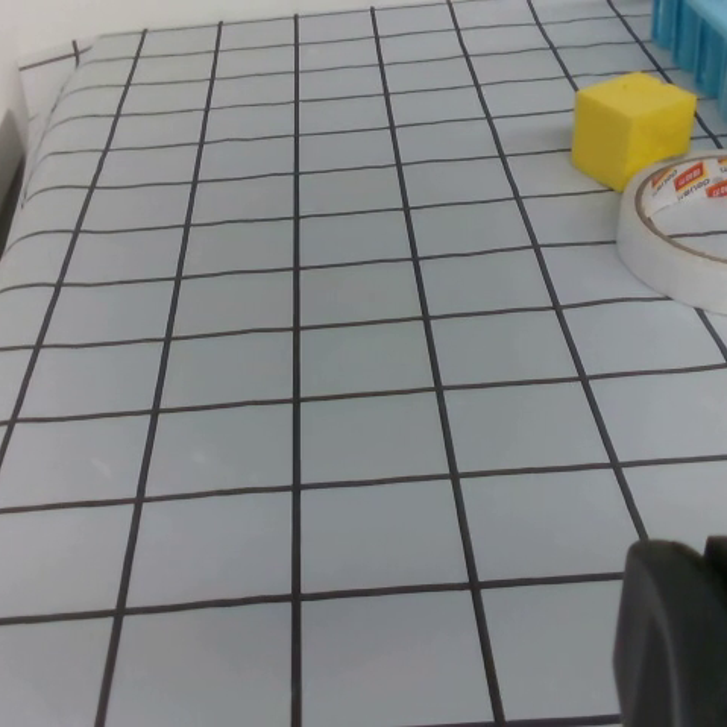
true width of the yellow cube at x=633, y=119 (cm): 5.1
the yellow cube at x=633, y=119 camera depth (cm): 40.1
